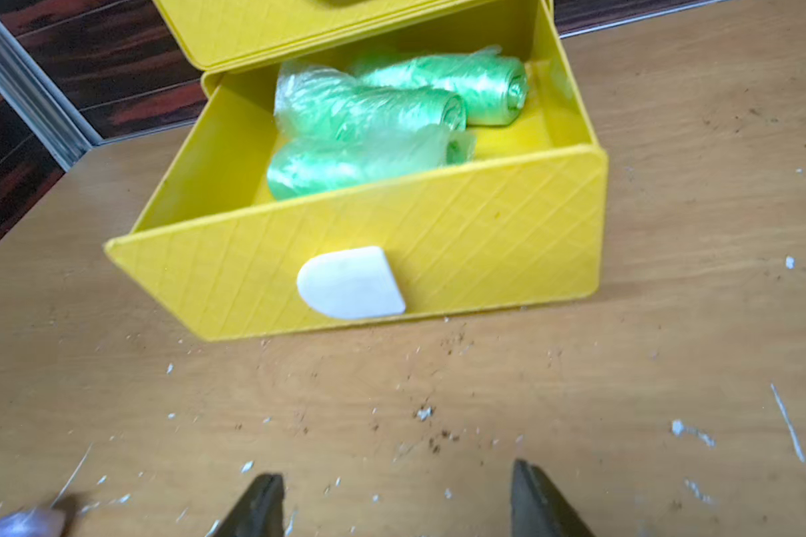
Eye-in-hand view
Vertical direction in the photo, the yellow drawer near (487, 232) to the green roll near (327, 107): up.
Pushing the yellow drawer near (487, 232) to the green roll moves it, in depth from the camera, farther
Which way the yellow drawer near (487, 232) moves to reach the green roll, left or right in the image: left.
